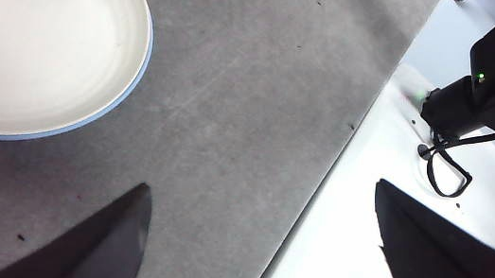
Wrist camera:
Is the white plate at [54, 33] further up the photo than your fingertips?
Yes.

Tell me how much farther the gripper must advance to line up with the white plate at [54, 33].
22 cm.

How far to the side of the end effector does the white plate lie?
Left by 16 cm.

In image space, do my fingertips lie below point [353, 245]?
No.

